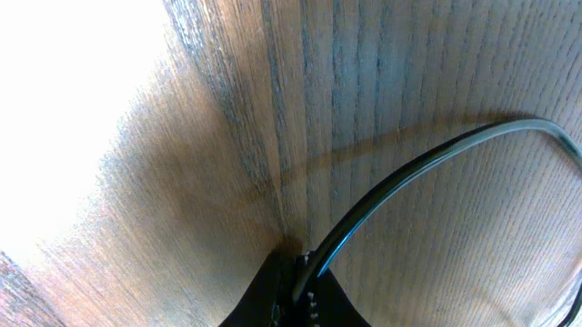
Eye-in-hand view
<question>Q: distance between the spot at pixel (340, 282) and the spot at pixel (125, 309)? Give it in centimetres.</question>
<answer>approx 7.5 centimetres</answer>
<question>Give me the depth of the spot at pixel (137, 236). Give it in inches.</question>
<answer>The camera is 3.0 inches from the spot at pixel (137, 236).</answer>
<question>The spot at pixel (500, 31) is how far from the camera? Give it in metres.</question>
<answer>Its depth is about 0.080 metres.</answer>
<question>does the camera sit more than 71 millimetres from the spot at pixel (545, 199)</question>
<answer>Yes</answer>
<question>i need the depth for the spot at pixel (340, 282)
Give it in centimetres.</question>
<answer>About 11.7 centimetres from the camera.</answer>
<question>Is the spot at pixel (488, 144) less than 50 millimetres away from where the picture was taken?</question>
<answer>No</answer>
